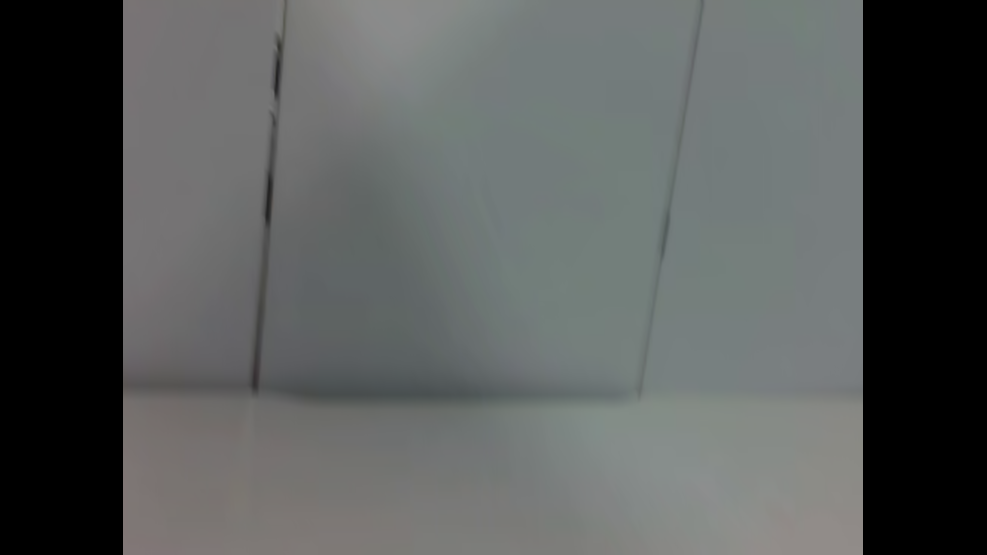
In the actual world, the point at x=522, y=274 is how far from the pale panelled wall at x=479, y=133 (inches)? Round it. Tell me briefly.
approx 6 inches
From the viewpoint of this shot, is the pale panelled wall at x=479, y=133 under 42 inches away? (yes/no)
yes
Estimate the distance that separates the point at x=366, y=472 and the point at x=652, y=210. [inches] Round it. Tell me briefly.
~16 inches
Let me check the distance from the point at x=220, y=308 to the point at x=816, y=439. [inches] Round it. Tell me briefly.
My estimate is 23 inches.
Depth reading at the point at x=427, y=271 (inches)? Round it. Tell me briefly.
33 inches from the camera.
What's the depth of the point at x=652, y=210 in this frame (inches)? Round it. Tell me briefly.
The depth is 36 inches.
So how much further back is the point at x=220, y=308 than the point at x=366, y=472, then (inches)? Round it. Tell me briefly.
It's 4 inches farther away.
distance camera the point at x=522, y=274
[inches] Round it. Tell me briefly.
Estimated at 35 inches.
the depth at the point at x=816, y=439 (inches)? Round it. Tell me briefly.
It's about 35 inches away.
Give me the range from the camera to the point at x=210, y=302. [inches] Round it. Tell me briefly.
31 inches from the camera.
